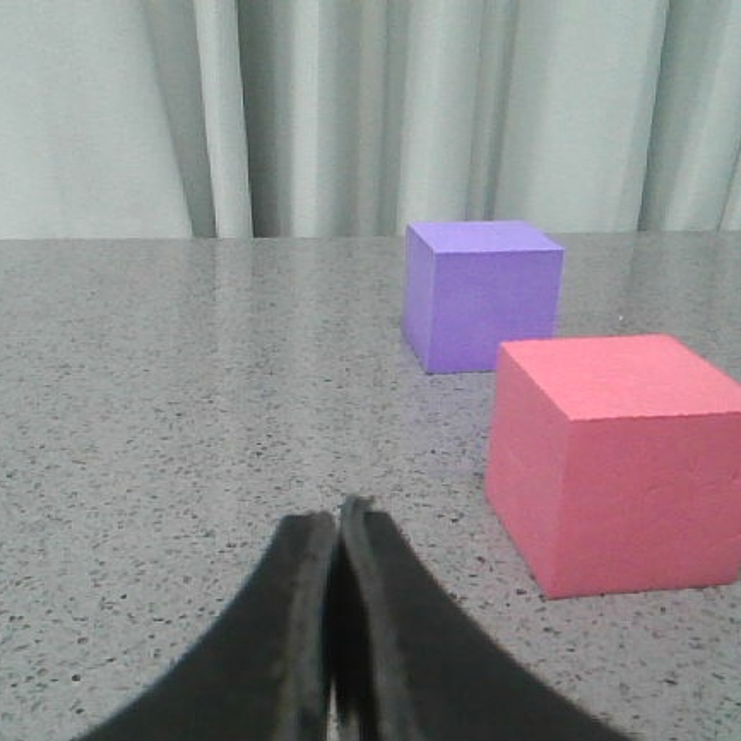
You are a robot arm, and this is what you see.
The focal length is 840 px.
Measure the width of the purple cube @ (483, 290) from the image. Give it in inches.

Approximately 3.1 inches.

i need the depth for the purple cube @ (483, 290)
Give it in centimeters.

Its depth is about 38.5 centimeters.

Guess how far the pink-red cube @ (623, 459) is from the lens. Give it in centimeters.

Close to 23.1 centimeters.

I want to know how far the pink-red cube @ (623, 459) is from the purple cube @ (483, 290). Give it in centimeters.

It's about 16.7 centimeters.

